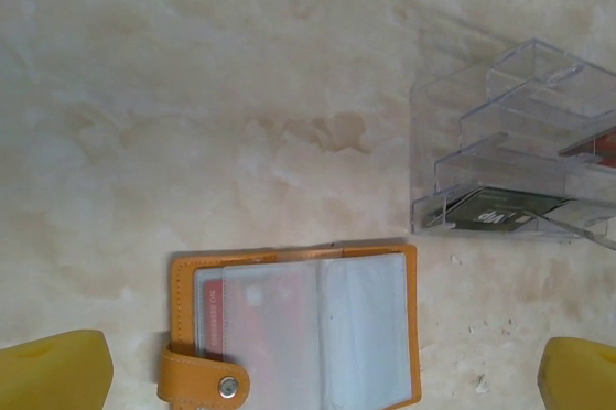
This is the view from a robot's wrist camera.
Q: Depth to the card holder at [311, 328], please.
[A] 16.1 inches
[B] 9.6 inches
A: [B]
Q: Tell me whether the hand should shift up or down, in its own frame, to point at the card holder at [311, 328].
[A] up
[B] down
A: [B]
